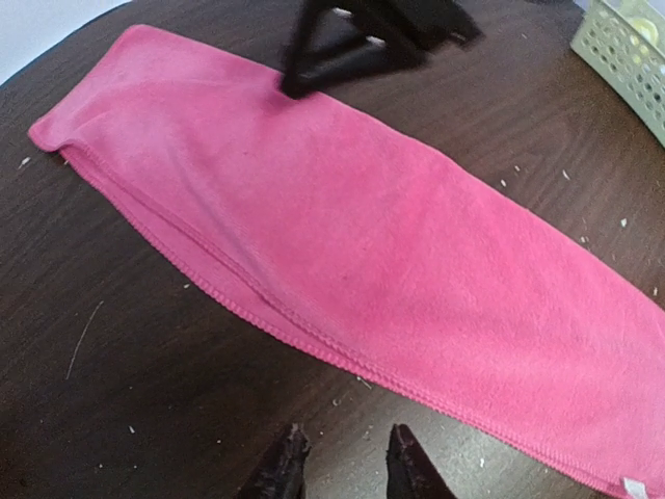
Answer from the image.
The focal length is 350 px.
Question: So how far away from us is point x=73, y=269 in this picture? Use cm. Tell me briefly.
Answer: 18.0 centimetres.

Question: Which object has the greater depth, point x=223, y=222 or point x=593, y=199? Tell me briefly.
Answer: That would be point x=593, y=199.

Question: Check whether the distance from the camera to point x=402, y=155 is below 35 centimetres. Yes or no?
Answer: Yes.

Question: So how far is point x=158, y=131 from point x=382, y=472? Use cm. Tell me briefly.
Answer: Around 26.2 centimetres, point to point.

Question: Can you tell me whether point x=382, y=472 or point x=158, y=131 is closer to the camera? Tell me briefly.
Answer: Point x=382, y=472, by the look of it.

